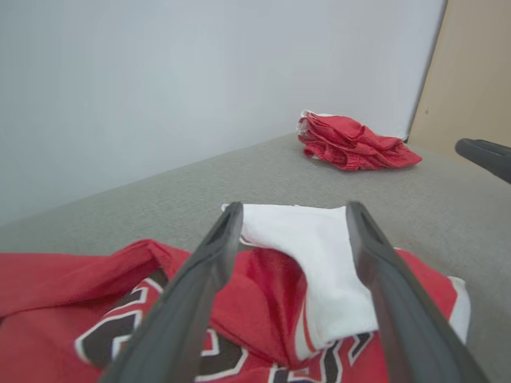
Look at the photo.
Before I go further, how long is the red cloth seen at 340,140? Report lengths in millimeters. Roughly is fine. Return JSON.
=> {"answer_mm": 166}
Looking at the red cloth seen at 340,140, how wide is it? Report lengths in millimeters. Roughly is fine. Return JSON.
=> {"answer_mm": 67}
